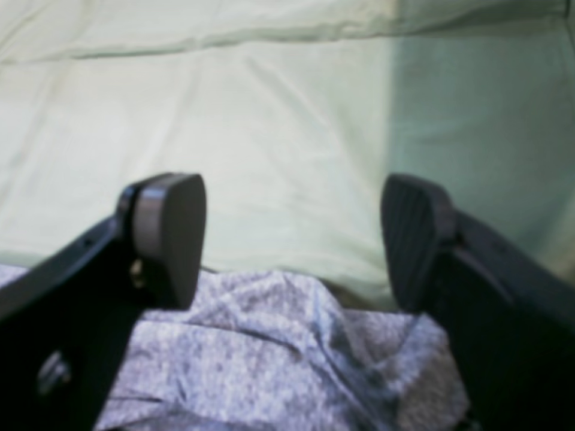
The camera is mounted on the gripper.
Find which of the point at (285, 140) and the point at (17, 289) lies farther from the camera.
the point at (285, 140)
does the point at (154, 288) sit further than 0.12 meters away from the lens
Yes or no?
no
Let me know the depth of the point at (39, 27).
approx. 0.414 meters
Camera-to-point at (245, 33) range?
approx. 0.312 meters
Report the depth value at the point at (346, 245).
approx. 0.217 meters
